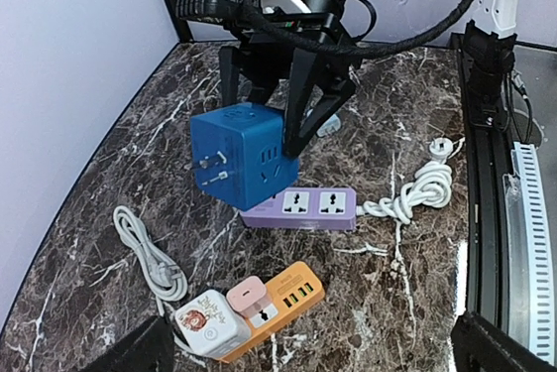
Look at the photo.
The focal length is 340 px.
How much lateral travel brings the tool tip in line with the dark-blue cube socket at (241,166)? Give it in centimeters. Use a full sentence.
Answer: The TCP must translate sideways to align with the dark-blue cube socket at (241,166), by 4.7 cm to the left.
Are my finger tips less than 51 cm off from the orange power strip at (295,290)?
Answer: Yes.
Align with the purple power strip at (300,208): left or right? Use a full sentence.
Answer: With the gripper as reference, the purple power strip at (300,208) sits to the left.
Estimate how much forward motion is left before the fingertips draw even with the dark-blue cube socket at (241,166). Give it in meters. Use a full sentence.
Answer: The gripper's remaining advance to be level with the dark-blue cube socket at (241,166) is 0.135 m.
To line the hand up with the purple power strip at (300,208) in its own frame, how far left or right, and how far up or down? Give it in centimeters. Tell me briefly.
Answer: It's 1.5 cm to the left and 15.6 cm down.
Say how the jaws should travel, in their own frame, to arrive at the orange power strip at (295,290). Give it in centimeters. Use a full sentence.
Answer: Go 1.9 cm to the left, 20.7 cm down and 22.0 cm forward.
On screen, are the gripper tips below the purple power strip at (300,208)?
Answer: Yes.
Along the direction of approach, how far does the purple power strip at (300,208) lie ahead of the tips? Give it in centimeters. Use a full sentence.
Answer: Moving straight along its axis, the tool tip reaches the level of the purple power strip at (300,208) after 32.0 cm.
